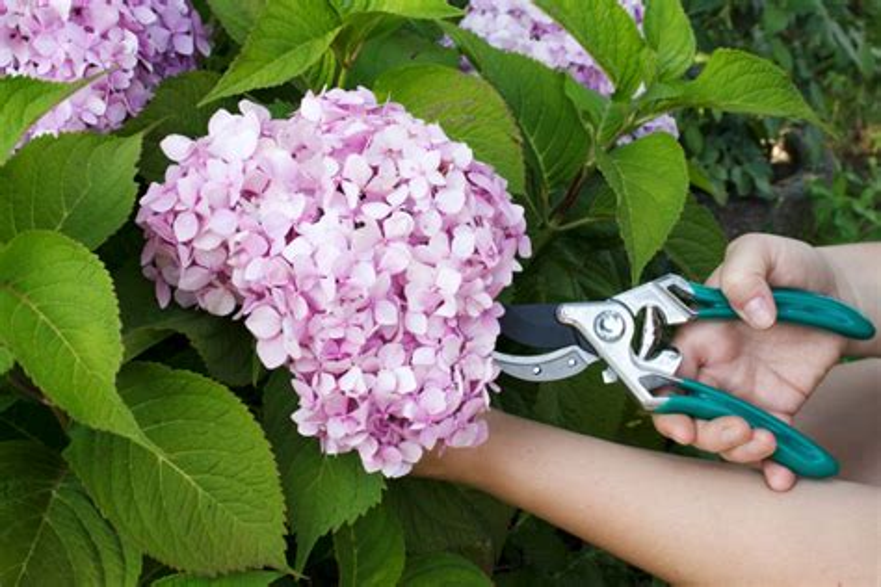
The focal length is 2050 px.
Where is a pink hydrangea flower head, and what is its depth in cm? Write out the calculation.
Pixel: (346, 264)
Edge pixels: (209, 130), (487, 402)
Size in pixels = √((487 − 209)² + (402 − 130)²) = 389 px
Real size ≈ 19.4 cm
Depth = focal length × real size ÷ size in pixels = 2050 × 19.4 ÷ 389 = 102.2 cm
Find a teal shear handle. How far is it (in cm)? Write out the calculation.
Pixel: (755, 417)
Edge pixels: (679, 385), (837, 469)
Size in pixels = √((837 − 679)² + (469 − 385)²) = 179 px
Real size ≈ 10.0 cm
Depth = focal length × real size ÷ size in pixels = 2050 × 10.0 ÷ 179 = 114.5 cm
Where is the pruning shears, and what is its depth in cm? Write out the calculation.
Pixel: (658, 361)
Edge pixels: (502, 324), (874, 335)
Size in pixels = √((874 − 502)² + (335 − 324)²) = 372 px
Real size ≈ 20.7 cm
Depth = focal length × real size ÷ size in pixels = 2050 × 20.7 ÷ 372 = 114.1 cm
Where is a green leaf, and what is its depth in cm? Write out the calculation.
Pixel: (186, 474)
Edge pixels: (119, 374), (276, 567)
Size in pixels = √((276 − 119)² + (567 − 374)²) = 249 px
Real size ≈ 12.5 cm
Depth = focal length × real size ÷ size in pixels = 2050 × 12.5 ÷ 249 = 102.9 cm
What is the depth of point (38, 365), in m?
0.96
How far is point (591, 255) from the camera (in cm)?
132.7
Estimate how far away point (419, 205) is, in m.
1.02
